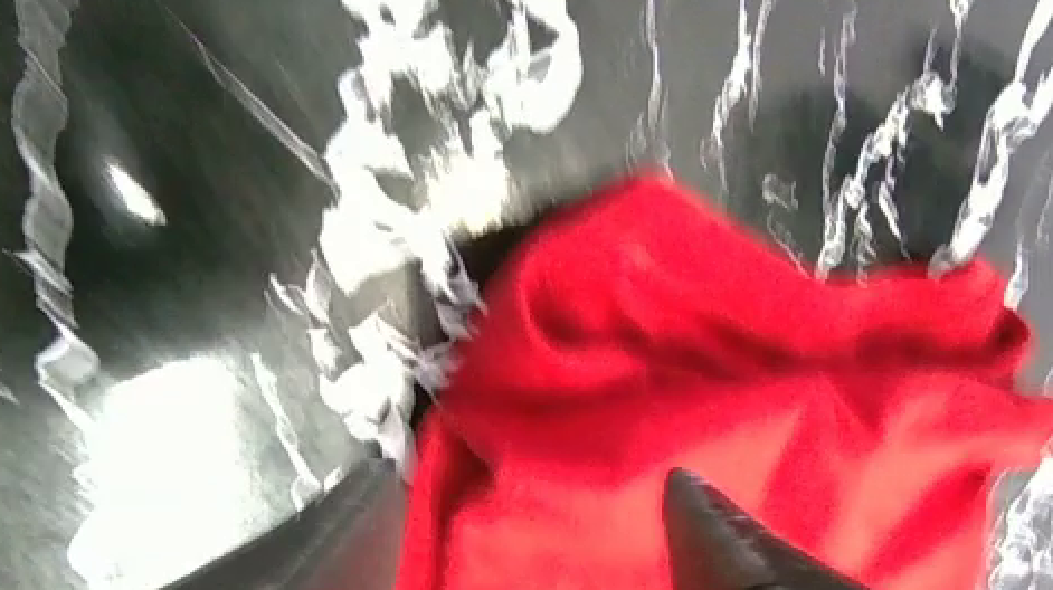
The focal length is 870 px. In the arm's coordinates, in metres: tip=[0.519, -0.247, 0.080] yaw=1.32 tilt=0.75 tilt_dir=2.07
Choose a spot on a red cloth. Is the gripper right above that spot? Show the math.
Red cloth: at (651, 340)
Where the gripper would land: (378, 375)
Offset right in the image ≈ 0.067 m
Offset up in the image ≈ 0.000 m
Image right, in the arm's axes = (cos(yaw), sin(yaw)) = (cos(1.32), sin(1.32)) = (0.248, 0.969)
Image up, in the arm's axes = (-sin(yaw), cos(yaw)) = (-0.969, 0.248)
Move = offset right * image right + offset up * image up = 0.067 * (0.248, 0.969) + 0.000 * (-0.969, 0.248) = (0.017, 0.065) m
Target = tip + move = (0.519, -0.247) + (0.017, 0.065) = (0.536, -0.182) m
Length of the move = sqrt(0.017^2 + 0.065^2) = 0.067 m
Lined up (within 0.02 m)? 0.067 >= 0.02, so no
